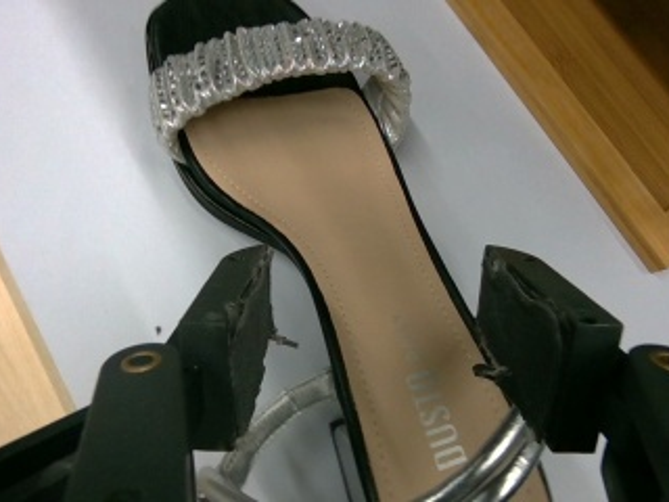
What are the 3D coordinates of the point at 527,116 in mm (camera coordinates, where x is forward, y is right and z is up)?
(231, 99, 69)

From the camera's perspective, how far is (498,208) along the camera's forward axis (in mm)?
213

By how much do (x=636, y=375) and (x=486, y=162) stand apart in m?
0.169

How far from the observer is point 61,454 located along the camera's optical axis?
0.065m

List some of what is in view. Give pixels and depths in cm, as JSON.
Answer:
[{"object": "sole", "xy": [364, 314], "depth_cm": 14.6}]

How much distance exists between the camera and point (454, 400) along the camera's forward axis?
0.133 m

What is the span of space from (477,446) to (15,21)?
24.7 centimetres

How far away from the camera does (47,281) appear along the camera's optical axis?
16.9 cm

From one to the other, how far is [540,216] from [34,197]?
0.219 meters

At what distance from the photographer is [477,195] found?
21.3 centimetres

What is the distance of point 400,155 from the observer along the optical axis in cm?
21.1

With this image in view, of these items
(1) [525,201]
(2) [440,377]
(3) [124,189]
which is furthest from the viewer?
(1) [525,201]

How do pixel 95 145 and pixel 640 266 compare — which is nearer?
pixel 95 145

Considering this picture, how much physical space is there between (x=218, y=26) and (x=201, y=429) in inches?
6.60

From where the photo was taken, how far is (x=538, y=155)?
22.5cm

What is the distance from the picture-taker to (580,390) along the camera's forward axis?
0.234 ft

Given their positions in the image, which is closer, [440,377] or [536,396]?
[536,396]

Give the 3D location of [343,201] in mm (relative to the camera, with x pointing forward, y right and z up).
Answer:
(174, 4, 19)
